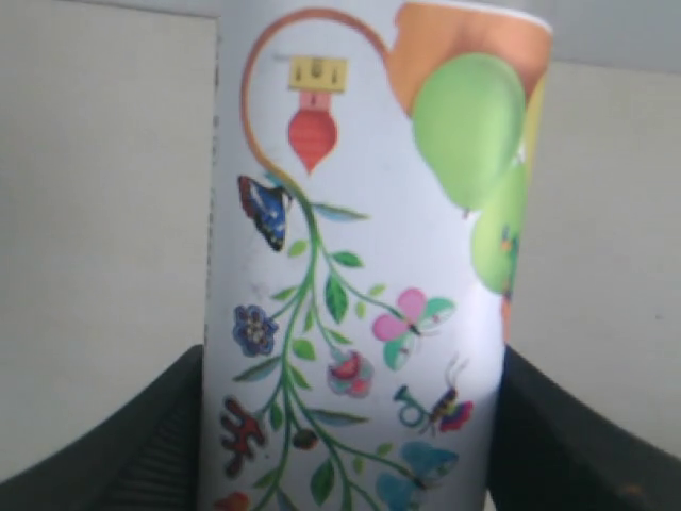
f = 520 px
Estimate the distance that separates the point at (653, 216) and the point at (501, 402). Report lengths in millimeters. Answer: It comes to 285 mm.
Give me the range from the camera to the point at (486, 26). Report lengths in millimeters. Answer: 76 mm, roughly.
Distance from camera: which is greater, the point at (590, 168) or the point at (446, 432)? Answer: The point at (590, 168) is deeper.
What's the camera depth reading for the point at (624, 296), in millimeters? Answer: Around 318 mm.
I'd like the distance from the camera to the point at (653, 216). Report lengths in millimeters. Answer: The depth is 323 mm.
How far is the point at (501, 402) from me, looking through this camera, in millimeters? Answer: It's 93 mm away.
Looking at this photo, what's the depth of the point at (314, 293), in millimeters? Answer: Maybe 82 mm.
